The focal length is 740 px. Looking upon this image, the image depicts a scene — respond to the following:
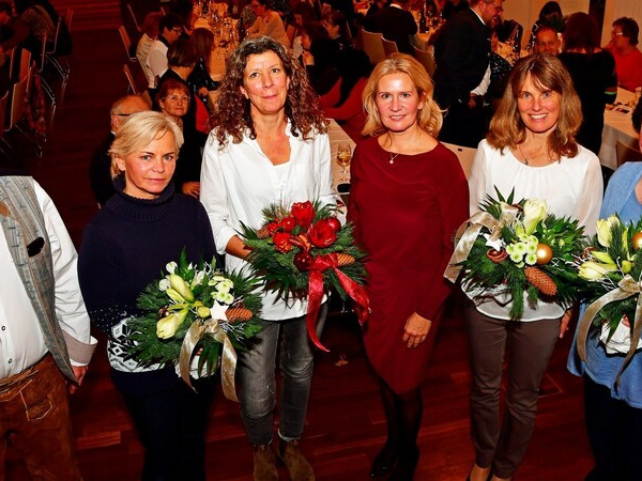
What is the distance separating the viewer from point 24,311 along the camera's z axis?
2488 mm

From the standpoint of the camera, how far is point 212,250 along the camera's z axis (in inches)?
110

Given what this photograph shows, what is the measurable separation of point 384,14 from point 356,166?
21.5ft

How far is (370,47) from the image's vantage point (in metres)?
9.44

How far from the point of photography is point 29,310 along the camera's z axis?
2504mm

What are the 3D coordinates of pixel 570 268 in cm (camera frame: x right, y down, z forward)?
(86, 10, 259)

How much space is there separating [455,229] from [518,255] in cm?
43

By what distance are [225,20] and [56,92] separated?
2943 mm

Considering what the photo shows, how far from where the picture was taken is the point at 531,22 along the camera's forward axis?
12.6m

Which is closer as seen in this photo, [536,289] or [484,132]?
[536,289]

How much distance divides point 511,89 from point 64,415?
2101 millimetres

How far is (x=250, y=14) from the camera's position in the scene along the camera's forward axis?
8985mm

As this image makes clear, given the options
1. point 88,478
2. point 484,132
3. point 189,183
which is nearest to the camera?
point 88,478

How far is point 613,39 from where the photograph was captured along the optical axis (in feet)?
23.0

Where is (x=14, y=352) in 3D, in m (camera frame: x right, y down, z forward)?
(-1.04, 0.38, 2.48)

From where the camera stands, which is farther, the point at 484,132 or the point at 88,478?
the point at 484,132

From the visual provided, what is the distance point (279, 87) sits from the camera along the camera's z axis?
2.89 metres

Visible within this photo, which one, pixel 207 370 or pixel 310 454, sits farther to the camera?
pixel 310 454

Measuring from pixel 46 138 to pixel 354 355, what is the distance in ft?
18.8

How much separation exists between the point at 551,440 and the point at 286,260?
1.92 metres

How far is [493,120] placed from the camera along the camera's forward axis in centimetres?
294

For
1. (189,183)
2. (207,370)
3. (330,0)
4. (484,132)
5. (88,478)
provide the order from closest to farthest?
1. (207,370)
2. (88,478)
3. (189,183)
4. (484,132)
5. (330,0)

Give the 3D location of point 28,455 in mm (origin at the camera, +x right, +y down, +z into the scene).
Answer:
(-1092, 805, 2743)
